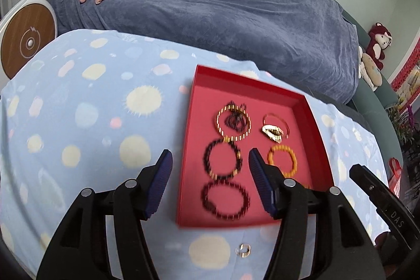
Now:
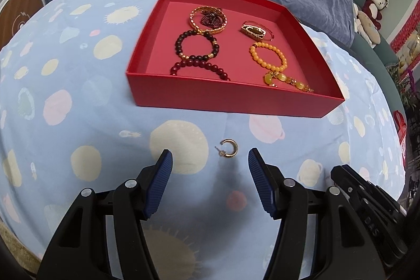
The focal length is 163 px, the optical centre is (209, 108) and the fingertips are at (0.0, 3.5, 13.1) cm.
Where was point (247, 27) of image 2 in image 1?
[267, 129]
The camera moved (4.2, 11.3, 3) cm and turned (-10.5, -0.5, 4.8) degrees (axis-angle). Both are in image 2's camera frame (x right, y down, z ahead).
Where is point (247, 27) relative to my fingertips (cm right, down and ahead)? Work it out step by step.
In image 1: (267, 129)
Lens distortion: too large to triangulate
Estimated depth ≈ 24.4 cm
Right of the camera ≈ 6.3 cm
Down from the camera ≈ -13.6 cm
From the fingertips = (right, down, depth) − fingertips = (6.3, -13.6, 24.4) − (0.0, 3.5, 13.1) = (6.3, -17.1, 11.3) cm
If I closed now, would that point be between the fingertips? no
